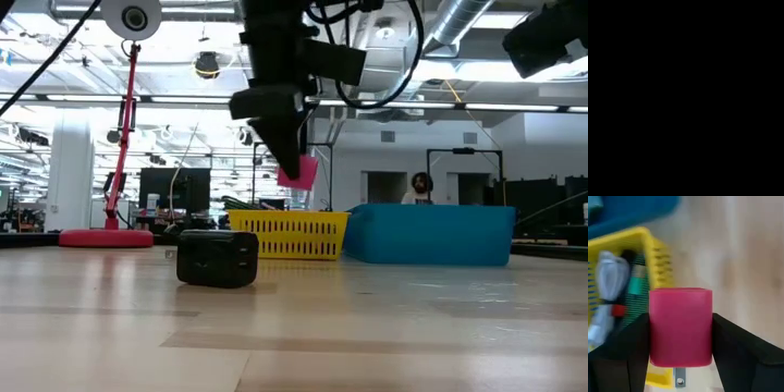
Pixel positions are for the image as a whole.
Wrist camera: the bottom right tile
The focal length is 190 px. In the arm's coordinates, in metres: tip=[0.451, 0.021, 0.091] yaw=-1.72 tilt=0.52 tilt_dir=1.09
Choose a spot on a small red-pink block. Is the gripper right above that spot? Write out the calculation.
Small red-pink block: at (680, 325)
Going straight down, the gripper lands at: (681, 322)
Error right in the image ≈ 0.007 m
Error up in the image ≈ 0.005 m
Image right, in the arm's axes = (cos(yaw), sin(yaw)) = (cos(-1.72), sin(-1.72)) = (-0.149, -0.989)
Image up, in the arm's axes = (-sin(yaw), cos(yaw)) = (0.989, -0.149)
Move = error right × image right + error up × image up = 0.007 × (-0.149, -0.989) + 0.005 × (0.989, -0.149) = (0.004, -0.008) m
New position = tip + move = (0.451, 0.021) + (0.004, -0.008) = (0.455, 0.013) m
Length of the move = √(0.004² + (-0.008)²) = 0.009 m
Lined up (within 0.02 m)? 0.009 < 0.02, so yes
